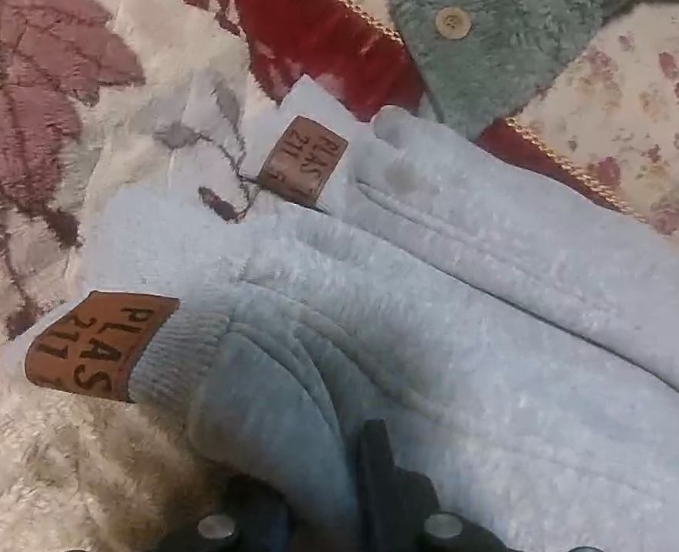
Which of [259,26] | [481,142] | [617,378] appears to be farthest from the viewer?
[481,142]

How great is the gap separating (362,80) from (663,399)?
0.969ft

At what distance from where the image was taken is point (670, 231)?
0.35 m

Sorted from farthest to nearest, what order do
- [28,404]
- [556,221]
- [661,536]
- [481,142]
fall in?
[481,142], [556,221], [28,404], [661,536]

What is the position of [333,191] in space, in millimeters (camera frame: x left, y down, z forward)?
(3, -46, 252)

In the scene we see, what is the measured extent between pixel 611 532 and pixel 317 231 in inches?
6.05

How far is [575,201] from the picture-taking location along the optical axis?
28.9 cm

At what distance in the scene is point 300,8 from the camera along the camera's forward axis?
0.33 metres

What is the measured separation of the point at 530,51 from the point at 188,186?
0.895ft

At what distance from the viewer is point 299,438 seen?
0.321 feet

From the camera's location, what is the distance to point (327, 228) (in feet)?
0.64

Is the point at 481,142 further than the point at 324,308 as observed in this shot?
Yes

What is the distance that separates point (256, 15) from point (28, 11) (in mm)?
177

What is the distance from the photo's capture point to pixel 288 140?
0.836 ft

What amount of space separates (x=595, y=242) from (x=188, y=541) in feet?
0.88

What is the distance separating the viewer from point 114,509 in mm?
124

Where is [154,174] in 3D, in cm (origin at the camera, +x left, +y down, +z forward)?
(9.2, -5.2, 22.1)

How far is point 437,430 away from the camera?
0.422 feet

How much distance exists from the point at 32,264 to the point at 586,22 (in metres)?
0.41

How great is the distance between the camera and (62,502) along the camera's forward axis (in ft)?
0.40

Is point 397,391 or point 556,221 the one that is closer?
point 397,391

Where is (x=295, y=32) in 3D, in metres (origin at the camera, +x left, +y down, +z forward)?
(0.032, -0.187, 0.327)

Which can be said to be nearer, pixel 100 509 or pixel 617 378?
pixel 100 509
